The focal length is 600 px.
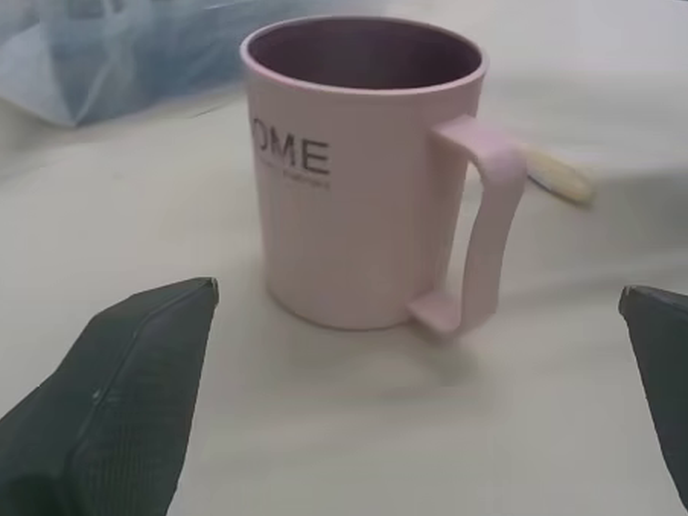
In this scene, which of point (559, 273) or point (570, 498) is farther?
point (559, 273)

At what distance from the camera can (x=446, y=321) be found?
0.670 ft

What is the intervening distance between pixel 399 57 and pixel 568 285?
11.0cm

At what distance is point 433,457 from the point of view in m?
0.167

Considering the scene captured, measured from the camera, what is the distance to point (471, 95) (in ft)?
0.589

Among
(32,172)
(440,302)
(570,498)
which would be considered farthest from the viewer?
(32,172)

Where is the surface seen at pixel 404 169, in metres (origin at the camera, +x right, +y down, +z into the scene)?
(0.018, -0.027, 0.181)

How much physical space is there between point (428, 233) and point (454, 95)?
0.047 meters

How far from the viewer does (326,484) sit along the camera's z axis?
160 millimetres

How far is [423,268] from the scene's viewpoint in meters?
0.208

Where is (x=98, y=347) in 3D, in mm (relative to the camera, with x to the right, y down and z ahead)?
(-29, 11, 71)

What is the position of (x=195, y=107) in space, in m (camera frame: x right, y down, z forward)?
(-0.092, -0.095, 0.383)

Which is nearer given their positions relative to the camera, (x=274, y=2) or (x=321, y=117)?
(x=321, y=117)

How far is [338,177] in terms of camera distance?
0.183 metres

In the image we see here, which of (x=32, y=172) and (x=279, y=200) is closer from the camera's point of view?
(x=279, y=200)

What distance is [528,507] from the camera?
15.3 centimetres

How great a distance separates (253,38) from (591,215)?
17.3 cm

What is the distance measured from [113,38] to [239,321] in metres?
0.210

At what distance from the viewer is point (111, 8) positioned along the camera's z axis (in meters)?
0.335

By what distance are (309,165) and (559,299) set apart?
0.362 ft

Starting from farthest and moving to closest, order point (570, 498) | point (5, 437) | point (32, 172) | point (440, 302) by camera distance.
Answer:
point (32, 172), point (440, 302), point (570, 498), point (5, 437)

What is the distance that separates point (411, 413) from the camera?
0.596 ft

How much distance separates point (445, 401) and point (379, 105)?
3.60 inches
